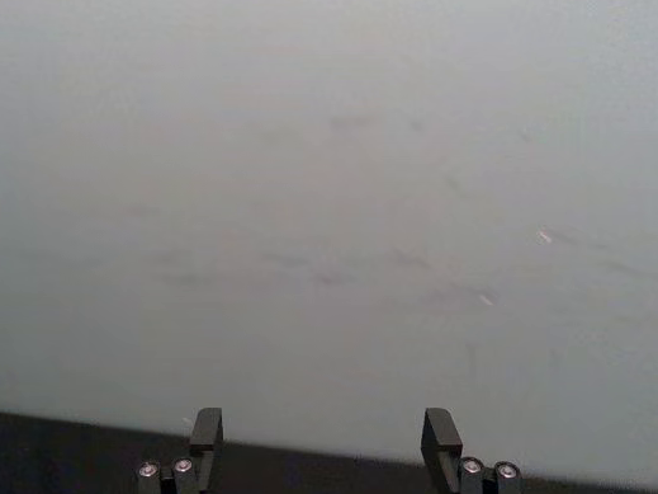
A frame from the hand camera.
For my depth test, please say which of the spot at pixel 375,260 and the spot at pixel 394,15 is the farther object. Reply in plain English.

The spot at pixel 375,260, I'd say.

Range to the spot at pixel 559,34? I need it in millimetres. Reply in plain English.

About 320 mm from the camera.

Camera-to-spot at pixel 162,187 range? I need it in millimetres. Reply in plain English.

About 397 mm.

